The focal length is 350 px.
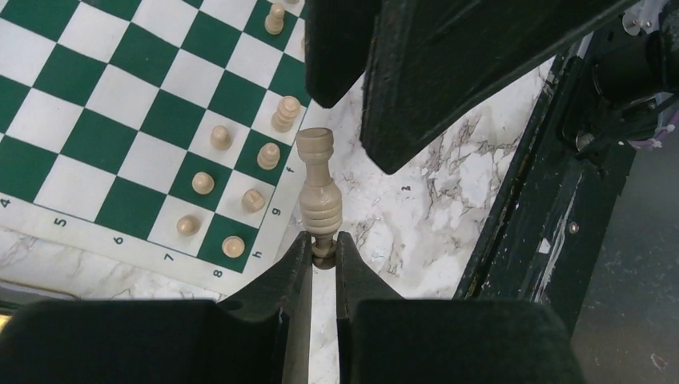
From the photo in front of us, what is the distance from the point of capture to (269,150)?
0.263 meters

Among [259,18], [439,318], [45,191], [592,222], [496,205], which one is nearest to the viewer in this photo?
[439,318]

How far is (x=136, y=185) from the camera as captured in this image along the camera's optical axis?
25.6 centimetres

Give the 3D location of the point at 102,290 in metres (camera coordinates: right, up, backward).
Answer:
(-0.172, -0.067, -0.245)

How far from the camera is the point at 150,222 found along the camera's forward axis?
0.257 m

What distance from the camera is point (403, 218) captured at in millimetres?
322

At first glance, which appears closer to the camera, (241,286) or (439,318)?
(439,318)

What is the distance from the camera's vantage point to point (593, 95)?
397 millimetres

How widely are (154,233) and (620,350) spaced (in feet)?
1.614

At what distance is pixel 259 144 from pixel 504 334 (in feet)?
0.895

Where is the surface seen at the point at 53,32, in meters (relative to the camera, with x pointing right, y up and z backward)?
(-0.209, 0.118, -0.248)

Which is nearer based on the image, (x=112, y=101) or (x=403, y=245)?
(x=112, y=101)

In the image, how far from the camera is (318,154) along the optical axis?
0.121 metres

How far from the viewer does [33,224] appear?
232 mm

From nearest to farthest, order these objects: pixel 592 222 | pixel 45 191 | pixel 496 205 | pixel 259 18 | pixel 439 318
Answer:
1. pixel 439 318
2. pixel 45 191
3. pixel 259 18
4. pixel 496 205
5. pixel 592 222

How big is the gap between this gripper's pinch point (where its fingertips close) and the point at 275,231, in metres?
0.144

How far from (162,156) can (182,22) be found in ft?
0.360

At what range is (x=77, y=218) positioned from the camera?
0.243m

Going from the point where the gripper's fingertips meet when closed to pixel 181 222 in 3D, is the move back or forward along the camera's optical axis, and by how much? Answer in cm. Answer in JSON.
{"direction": "forward", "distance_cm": 11.0}

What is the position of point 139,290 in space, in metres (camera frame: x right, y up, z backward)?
(-0.149, -0.069, -0.252)

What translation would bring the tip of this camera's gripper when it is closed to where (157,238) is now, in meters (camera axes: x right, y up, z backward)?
(-0.131, -0.013, -0.108)

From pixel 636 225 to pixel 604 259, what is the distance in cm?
6.8

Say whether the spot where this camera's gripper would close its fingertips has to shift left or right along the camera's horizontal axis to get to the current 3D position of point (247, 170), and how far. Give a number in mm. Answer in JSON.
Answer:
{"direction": "left", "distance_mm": 71}

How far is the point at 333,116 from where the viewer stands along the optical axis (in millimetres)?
309

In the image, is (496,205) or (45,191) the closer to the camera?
(45,191)

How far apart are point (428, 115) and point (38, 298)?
262 millimetres

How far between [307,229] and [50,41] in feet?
0.848
